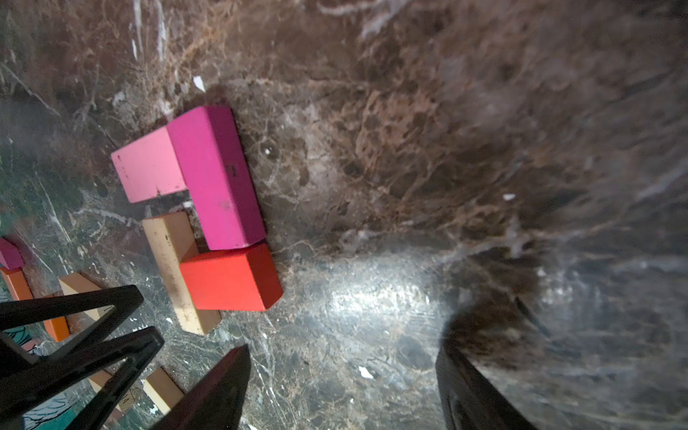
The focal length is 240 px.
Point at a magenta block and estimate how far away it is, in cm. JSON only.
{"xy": [204, 135], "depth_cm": 10.4}
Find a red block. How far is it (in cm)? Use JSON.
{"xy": [233, 281], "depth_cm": 12.5}
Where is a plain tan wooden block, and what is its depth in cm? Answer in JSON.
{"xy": [161, 388], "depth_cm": 23.2}
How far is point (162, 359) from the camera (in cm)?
23.6
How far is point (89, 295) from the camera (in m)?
0.15
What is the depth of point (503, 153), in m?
0.07
